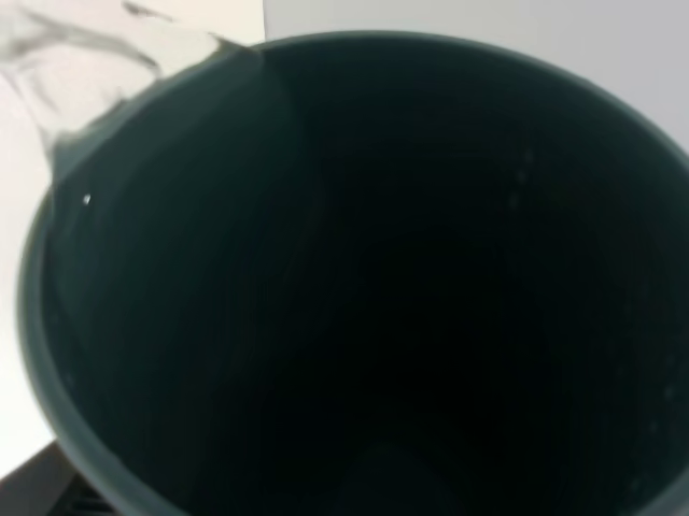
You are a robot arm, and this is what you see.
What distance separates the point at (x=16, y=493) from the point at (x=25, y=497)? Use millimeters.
About 1 mm.
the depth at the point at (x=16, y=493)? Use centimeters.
About 7.9 cm.
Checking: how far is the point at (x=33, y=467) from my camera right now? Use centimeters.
About 8.5 cm.
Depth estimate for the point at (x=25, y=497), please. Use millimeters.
About 80 mm.
